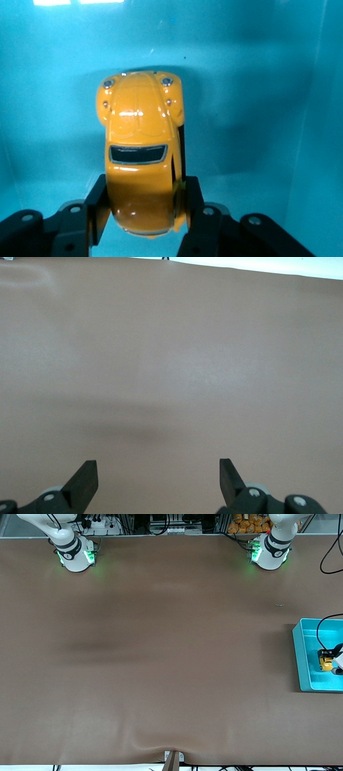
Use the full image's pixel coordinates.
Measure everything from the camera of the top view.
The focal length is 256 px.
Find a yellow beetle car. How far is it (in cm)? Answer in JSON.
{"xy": [141, 152], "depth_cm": 12.9}
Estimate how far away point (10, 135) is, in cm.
18.4
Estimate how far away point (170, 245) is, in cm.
22.0
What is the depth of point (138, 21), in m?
0.155
